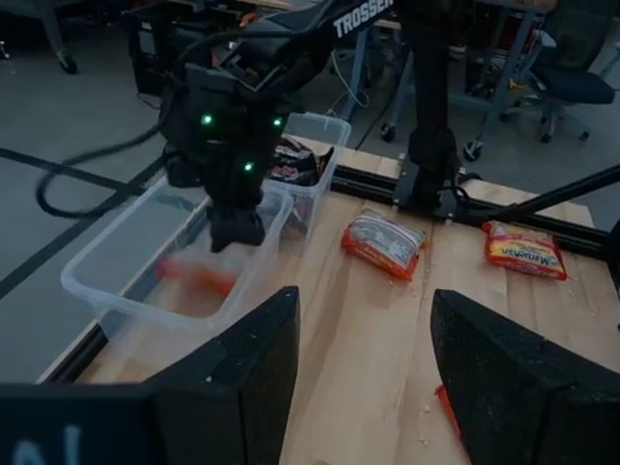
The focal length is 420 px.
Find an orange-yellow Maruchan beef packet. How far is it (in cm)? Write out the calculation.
Pixel: (521, 249)
Edge pixels: (486, 241), (560, 258)
Apparent size = √((560 - 486)² + (258 - 241)²) = 76 px
True size ≈ 12.6 cm
Distance from the camera = focal length · true size / apparent size = 420 · 12.6 / 76 = 69.6 cm
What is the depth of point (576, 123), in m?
3.37
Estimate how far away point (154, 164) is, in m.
2.35
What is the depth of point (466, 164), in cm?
282.8
